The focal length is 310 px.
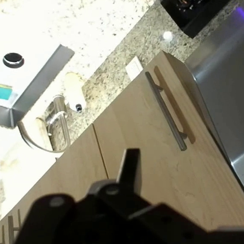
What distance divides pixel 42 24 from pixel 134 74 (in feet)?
1.224

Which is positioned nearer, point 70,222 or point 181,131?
point 70,222

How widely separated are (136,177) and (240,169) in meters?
0.370

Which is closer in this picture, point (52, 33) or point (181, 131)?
point (181, 131)

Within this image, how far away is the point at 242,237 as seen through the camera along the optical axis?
8.8cm

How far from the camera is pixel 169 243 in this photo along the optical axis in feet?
0.262

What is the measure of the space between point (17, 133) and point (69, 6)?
2.275 feet

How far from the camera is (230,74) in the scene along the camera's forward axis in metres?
0.377

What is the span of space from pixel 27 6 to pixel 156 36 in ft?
1.479

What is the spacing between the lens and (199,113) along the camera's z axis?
0.547 metres

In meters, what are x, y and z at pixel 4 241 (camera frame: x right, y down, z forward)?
(-0.318, 0.329, 0.913)

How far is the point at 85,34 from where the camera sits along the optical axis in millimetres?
1261

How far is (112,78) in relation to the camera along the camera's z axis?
1.285 meters

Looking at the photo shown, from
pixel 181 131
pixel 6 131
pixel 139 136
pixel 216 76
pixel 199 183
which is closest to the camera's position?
pixel 216 76

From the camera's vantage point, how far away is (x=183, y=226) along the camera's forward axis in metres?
0.086

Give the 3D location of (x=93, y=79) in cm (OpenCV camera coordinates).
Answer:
(-11.9, -18.3, 138.8)

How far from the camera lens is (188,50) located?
1.016m
